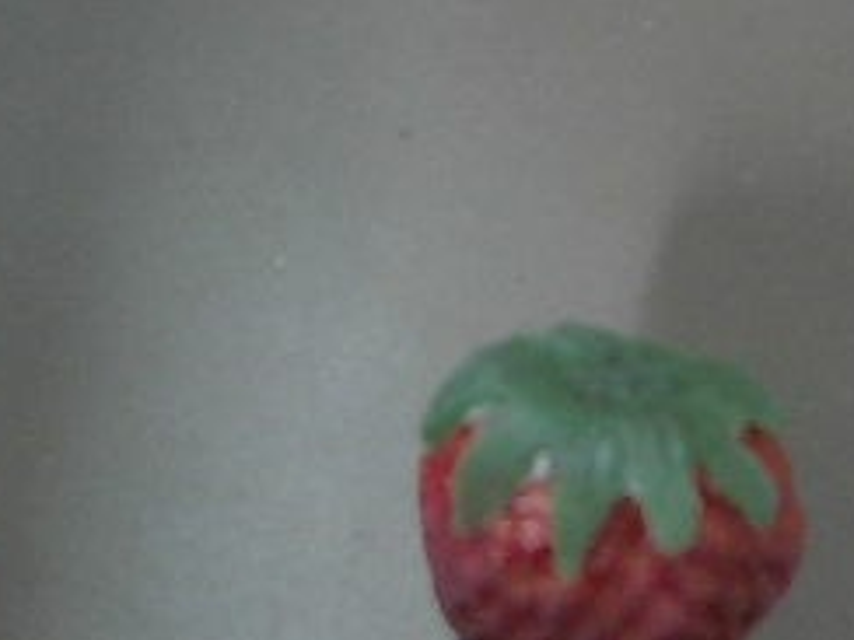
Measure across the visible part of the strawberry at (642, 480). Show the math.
Actual size ≈ 3.3 cm
Edges: (449, 617), (764, 395)
Size in the image = √((764 - 449)² + (617 - 395)²) = 385 px
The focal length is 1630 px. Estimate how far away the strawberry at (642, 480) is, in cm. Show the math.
Distance from the camera = focal length × actual size / size in the image = 1630 × 3.3 / 385 = 14.0 cm
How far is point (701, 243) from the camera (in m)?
0.176
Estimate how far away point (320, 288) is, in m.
0.181
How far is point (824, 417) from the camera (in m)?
0.175
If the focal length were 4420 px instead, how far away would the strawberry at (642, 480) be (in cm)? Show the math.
Distance from the camera = focal length × actual size / size in the image = 4420 × 3.3 / 385 = 37.9 cm
